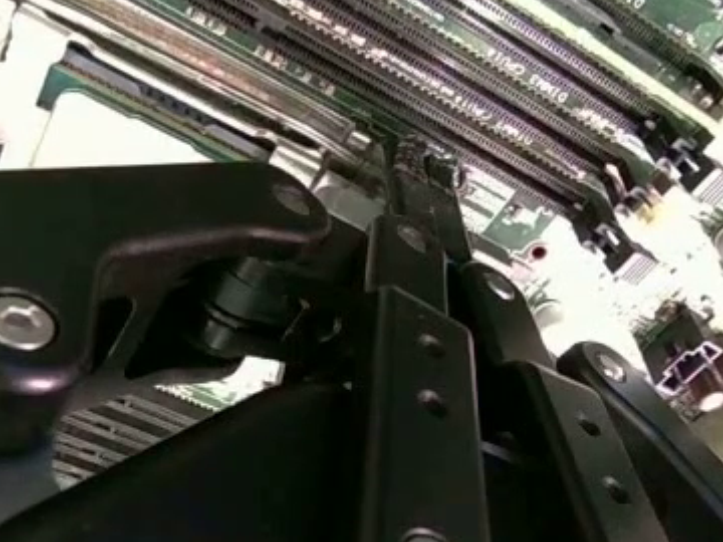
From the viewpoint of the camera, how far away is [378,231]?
12.4 centimetres

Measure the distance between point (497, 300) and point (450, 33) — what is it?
4.8 centimetres

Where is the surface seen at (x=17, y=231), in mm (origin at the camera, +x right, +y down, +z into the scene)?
(-37, -4, 84)

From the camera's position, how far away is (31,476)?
7.3 centimetres

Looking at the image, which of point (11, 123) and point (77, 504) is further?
point (11, 123)

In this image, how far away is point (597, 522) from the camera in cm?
8.3

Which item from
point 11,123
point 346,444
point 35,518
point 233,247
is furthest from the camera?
point 11,123

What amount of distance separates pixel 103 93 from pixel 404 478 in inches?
3.82

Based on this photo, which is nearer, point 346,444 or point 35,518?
point 35,518

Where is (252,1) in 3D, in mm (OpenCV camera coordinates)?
(-18, -45, 136)

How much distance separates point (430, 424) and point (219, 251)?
0.126 ft

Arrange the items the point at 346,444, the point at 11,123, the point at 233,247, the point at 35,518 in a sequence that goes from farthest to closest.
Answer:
the point at 11,123
the point at 233,247
the point at 346,444
the point at 35,518

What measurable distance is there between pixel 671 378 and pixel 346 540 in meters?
0.129

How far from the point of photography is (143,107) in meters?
0.143

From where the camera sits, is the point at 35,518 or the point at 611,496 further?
the point at 611,496

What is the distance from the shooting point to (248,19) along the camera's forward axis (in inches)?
5.42

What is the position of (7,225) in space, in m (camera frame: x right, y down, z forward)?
(-0.038, -0.005, 0.084)

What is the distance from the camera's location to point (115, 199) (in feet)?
0.321

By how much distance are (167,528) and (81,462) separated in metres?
0.135

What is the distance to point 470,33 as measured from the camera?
5.51 inches

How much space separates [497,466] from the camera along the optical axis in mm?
97

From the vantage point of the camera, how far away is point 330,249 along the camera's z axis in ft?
0.404

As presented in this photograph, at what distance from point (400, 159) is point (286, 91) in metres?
0.024
